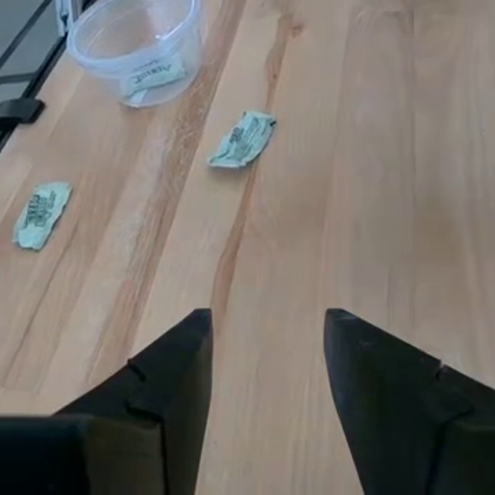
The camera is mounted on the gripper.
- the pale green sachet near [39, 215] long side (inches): 2
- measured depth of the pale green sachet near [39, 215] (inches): 12
